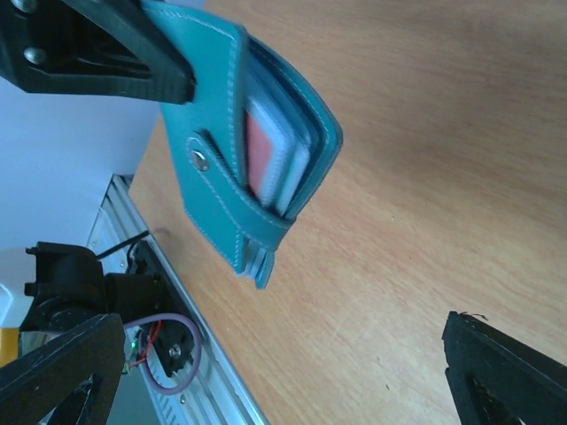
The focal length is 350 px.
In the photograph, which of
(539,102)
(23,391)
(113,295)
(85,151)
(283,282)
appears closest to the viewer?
(23,391)

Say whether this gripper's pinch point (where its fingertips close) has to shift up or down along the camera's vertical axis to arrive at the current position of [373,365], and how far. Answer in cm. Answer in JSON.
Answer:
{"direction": "down", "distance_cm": 7.2}

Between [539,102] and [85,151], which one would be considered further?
[85,151]

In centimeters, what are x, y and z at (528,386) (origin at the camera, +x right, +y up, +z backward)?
(4.5, -3.2, -6.3)

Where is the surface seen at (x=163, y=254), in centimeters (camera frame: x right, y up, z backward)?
(-15.7, -6.0, -46.5)

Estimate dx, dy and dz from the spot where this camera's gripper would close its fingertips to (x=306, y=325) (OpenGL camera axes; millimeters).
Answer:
(20, -60, -187)

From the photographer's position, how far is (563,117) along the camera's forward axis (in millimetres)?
187

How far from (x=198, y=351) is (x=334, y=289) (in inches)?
7.03

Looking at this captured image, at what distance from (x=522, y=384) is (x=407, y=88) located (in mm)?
234

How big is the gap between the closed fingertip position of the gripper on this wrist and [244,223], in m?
0.050

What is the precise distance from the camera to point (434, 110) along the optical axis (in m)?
0.240

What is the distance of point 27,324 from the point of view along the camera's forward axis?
32.5 cm

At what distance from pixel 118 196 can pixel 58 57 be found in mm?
520

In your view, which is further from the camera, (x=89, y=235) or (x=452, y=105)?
(x=89, y=235)

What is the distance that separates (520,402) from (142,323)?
0.401 meters

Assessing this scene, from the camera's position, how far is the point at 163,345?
1.332 feet

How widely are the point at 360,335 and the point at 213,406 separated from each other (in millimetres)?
187

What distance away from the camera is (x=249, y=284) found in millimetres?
340

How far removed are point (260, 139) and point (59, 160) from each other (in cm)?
61.4

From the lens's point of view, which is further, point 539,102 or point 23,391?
point 539,102

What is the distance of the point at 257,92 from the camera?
0.360 feet

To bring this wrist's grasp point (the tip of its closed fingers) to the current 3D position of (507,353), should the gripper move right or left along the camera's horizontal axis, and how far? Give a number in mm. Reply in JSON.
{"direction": "right", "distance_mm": 45}

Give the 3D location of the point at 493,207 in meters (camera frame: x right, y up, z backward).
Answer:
(0.125, 0.001, -0.203)

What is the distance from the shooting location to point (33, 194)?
59.7cm

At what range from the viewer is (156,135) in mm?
564

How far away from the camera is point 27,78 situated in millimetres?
139

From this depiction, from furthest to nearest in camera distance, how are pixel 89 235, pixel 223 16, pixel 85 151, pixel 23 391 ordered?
pixel 89 235 > pixel 85 151 > pixel 223 16 > pixel 23 391
